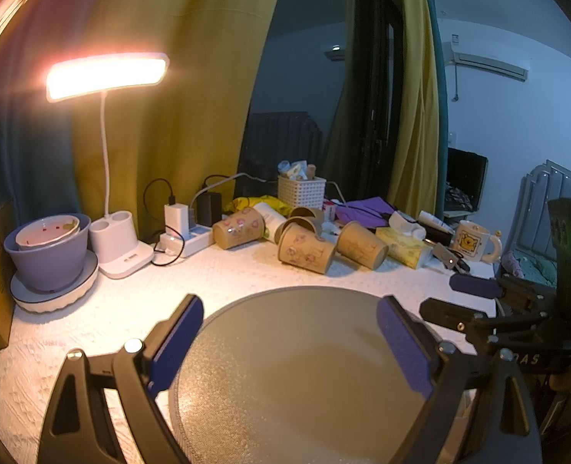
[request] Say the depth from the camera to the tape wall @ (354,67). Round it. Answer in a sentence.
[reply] No tape wall in view, so I can't say.
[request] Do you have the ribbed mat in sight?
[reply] No
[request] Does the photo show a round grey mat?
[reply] Yes
